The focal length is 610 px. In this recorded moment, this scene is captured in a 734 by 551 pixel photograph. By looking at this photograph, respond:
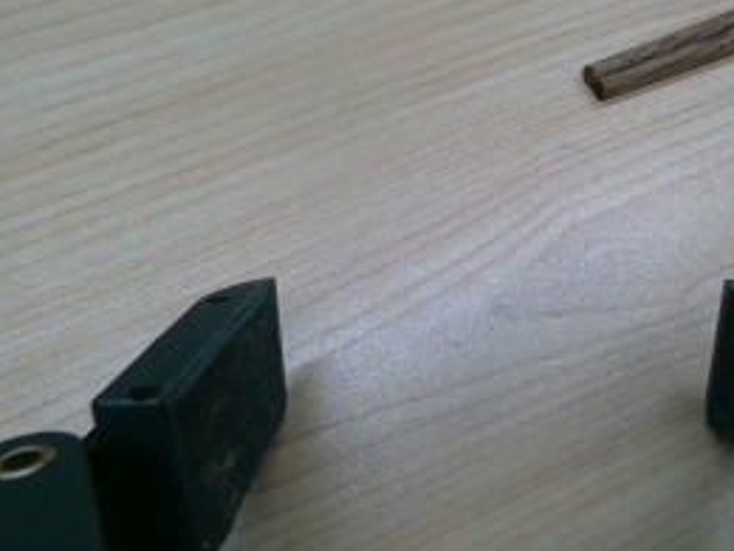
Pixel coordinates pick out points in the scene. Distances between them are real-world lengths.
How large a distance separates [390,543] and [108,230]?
8.3cm

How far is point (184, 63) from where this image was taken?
0.153 meters

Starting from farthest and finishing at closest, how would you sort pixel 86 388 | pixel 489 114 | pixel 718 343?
pixel 489 114 → pixel 86 388 → pixel 718 343

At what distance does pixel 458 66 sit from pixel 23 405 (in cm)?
11.4

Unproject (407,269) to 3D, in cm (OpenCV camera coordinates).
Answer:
(0.8, -0.1, 11.9)

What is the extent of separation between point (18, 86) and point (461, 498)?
0.451 ft

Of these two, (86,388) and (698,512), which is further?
(86,388)

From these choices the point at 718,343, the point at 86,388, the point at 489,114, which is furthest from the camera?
the point at 489,114

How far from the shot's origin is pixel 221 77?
0.150 m

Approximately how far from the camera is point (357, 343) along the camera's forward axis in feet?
0.370

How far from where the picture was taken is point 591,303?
11.2 centimetres

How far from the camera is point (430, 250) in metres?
0.121

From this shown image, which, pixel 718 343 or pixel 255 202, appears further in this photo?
pixel 255 202

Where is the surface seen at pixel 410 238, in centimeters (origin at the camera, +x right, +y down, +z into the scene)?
(0.9, -0.7, 12.3)

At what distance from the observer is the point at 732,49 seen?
0.140 meters

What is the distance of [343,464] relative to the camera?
0.102 meters

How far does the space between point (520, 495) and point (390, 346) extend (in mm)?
34

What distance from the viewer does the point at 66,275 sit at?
126 millimetres

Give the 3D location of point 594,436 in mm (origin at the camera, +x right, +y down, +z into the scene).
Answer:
(39, 27, 100)

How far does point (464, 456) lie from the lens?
0.331 ft

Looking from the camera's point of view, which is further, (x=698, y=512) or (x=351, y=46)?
(x=351, y=46)

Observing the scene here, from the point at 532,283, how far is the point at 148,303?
7.3 cm

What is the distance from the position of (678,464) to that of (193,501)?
76 mm
